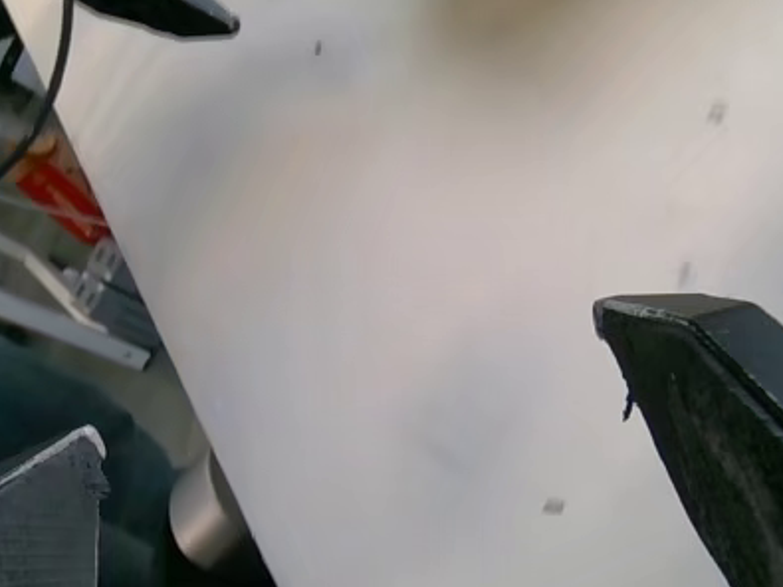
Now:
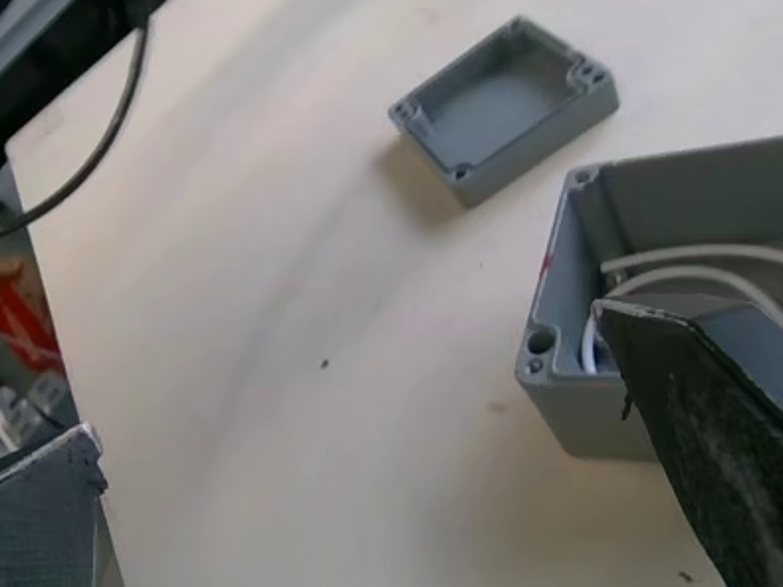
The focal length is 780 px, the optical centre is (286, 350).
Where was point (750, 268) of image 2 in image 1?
out of view
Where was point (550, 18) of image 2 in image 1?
out of view
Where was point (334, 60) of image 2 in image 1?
out of view
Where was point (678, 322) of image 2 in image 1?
on the gripper
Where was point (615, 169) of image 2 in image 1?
out of view
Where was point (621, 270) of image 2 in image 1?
out of view
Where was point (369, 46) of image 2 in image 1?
out of view
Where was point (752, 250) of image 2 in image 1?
out of view
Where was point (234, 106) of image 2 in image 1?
out of view
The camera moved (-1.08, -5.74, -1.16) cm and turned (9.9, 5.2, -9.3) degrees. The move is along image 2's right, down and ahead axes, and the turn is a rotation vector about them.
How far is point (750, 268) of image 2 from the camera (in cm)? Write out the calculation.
Same point in image 1: out of view, so can't triangulate
Depth by eye ≈ 20.2 cm
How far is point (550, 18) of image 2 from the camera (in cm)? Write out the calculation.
Same point in image 1: out of view, so can't triangulate
Depth by eye ≈ 34.2 cm
